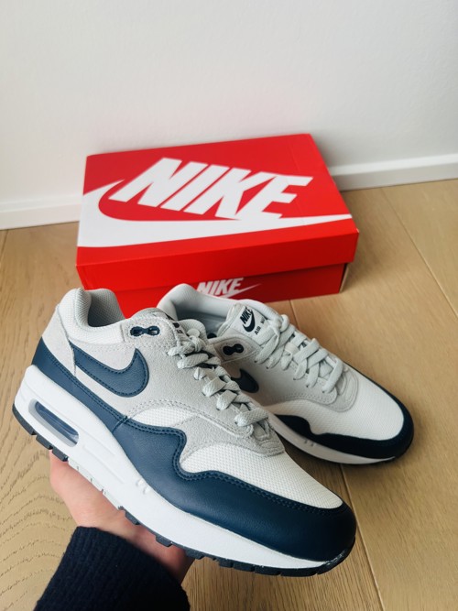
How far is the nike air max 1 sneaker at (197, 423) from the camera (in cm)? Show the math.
Opposite edges: (49, 320), (337, 565)
Real size parallel to the image plane ≈ 28.8 cm
Size in the image = √((337 - 49)² + (565 - 320)²) = 378 px
Focal length ≈ 460 px
Distance from the camera = focal length × real size / size in the image = 460 × 28.8 / 378 = 35.0 cm
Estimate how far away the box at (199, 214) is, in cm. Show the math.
Opposite edges: (75, 258), (357, 230)
Real size parallel to the image plane ≈ 39.9 cm
Size in the image = √((357 - 75)² + (258 - 230)²) = 283 px
Distance from the camera = focal length × real size / size in the image = 460 × 39.9 / 283 = 64.9 cm
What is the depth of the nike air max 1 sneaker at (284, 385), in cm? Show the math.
Opposite edges: (167, 292), (395, 458)
Real size parallel to the image plane ≈ 29.8 cm
Size in the image = √((395 - 167)² + (458 - 292)²) = 282 px
Distance from the camera = focal length × real size / size in the image = 460 × 29.8 / 282 = 48.6 cm
